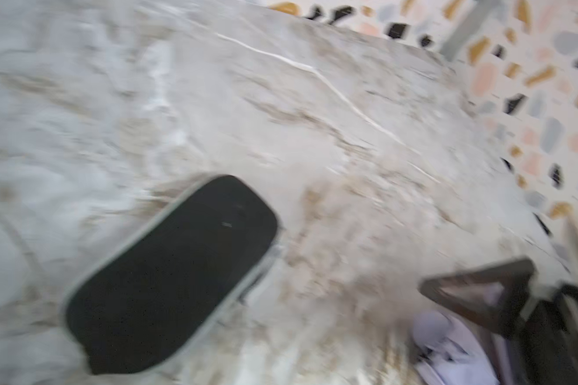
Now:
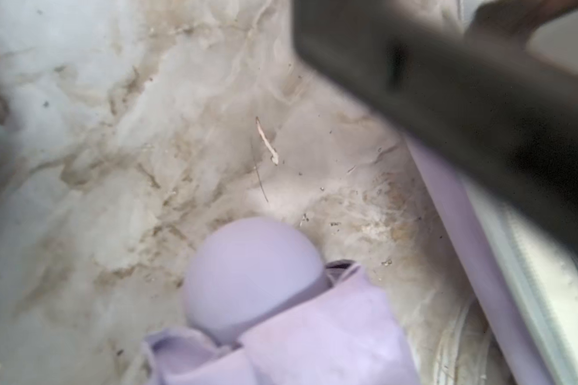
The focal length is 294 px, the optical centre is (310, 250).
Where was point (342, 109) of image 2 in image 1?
[368, 251]
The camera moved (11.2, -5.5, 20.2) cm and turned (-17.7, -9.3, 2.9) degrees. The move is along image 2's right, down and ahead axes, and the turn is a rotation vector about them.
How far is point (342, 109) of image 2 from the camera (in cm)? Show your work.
Same point in image 1: (368, 251)
Lens distortion: small, but non-square pixels can throw off triangulation
Depth by eye: about 12.9 cm
